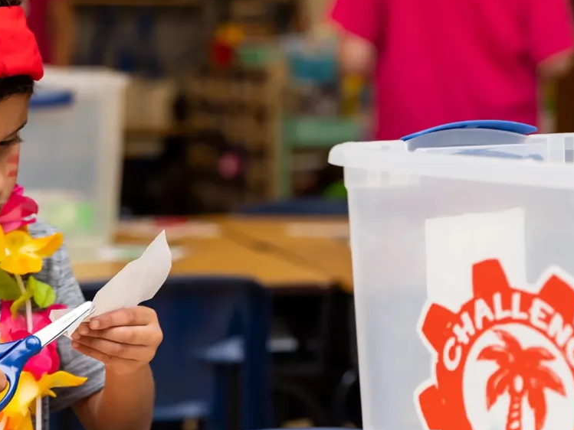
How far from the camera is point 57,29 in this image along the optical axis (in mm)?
6333

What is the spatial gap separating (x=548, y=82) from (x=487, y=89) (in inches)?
132

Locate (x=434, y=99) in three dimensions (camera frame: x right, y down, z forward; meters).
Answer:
(0.32, -0.25, 2.57)

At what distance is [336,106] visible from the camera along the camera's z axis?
4.99 meters

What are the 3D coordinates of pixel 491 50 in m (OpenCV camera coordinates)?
(0.44, -0.36, 2.55)

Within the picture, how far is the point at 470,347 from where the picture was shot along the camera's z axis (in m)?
0.73

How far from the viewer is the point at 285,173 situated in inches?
203

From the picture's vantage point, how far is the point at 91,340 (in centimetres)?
96

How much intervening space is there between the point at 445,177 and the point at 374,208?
69 mm

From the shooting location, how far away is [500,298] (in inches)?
28.1

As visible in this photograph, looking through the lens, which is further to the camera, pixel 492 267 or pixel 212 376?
pixel 212 376

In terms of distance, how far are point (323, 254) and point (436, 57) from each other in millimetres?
539

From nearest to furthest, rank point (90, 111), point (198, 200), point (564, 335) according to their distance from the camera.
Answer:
point (564, 335), point (90, 111), point (198, 200)

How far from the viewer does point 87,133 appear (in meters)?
2.19

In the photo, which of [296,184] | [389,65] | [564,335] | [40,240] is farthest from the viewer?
[296,184]

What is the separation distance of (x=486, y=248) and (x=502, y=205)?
30 mm

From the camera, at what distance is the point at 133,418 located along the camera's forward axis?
1.13 metres

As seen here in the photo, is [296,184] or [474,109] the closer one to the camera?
[474,109]

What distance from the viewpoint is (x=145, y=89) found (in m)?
6.57

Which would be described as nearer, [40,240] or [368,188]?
[368,188]

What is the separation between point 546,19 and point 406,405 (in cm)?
186

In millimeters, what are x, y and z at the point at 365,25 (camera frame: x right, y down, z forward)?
(174, -425, 2592)

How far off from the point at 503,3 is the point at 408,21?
204mm
